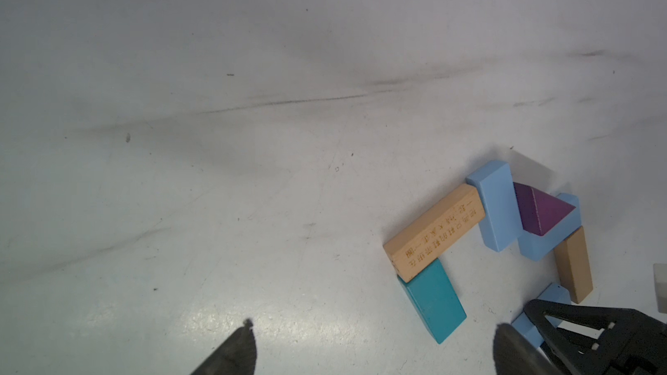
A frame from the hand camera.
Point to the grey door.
Not visible.
